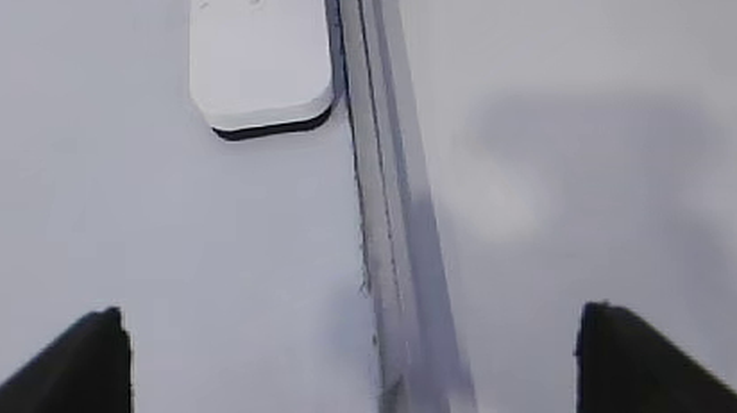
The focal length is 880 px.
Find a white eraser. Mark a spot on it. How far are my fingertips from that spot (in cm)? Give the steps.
Where the fingertips would meet: at (349, 364), depth ≈ 12.1 cm
White eraser: at (260, 33), depth ≈ 38.5 cm
Forward = object depth − fingertip depth = 38.5 − 12.1 = 26.4 cm
Right of the fingertips ≈ -4.2 cm
Down from the fingertips ≈ -9.0 cm
Total distance = √(forward² + right² + down²) = √(26.4² + (-4.2)² + (-9.0)²) = 28.2 cm
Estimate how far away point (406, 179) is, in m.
0.348
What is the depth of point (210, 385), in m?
0.305
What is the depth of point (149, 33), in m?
0.416
